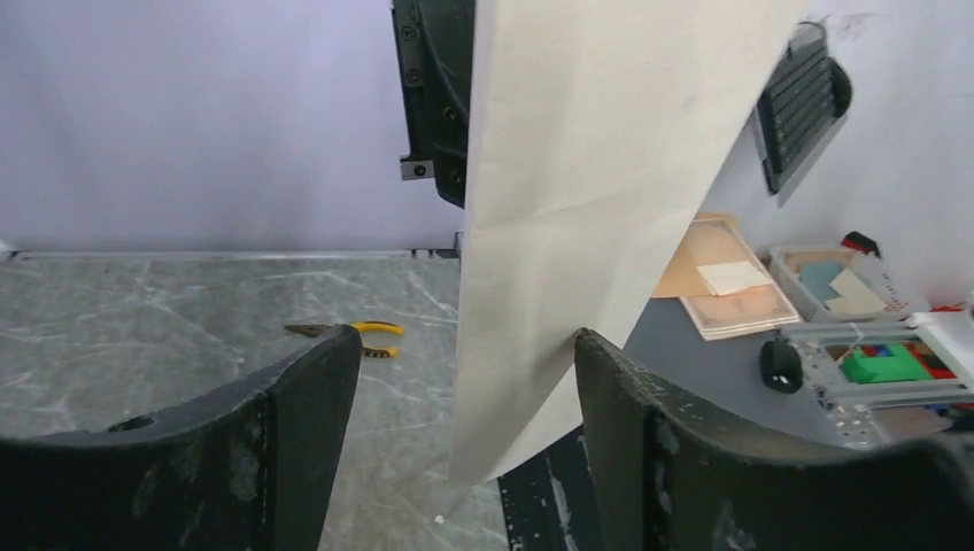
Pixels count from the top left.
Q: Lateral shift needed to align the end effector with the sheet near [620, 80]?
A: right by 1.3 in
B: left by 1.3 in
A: A
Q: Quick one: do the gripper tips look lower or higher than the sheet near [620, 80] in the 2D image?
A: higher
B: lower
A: B
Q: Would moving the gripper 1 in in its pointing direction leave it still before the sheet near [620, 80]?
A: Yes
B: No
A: B
